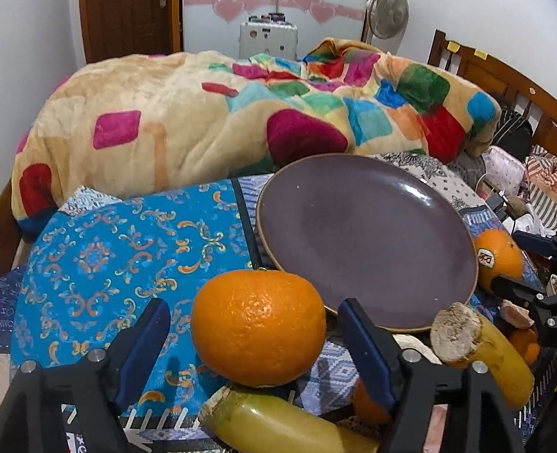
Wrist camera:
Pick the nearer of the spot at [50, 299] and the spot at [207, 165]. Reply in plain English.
It's the spot at [50, 299].
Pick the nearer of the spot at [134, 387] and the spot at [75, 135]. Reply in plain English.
It's the spot at [134, 387].
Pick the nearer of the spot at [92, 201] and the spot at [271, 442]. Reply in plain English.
It's the spot at [271, 442].
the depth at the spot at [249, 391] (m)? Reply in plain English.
The camera is 0.102 m from the spot at [249, 391].
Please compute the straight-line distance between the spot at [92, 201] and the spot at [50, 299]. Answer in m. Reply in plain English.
It's about 0.184 m.
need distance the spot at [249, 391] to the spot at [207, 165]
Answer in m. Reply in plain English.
~0.341 m
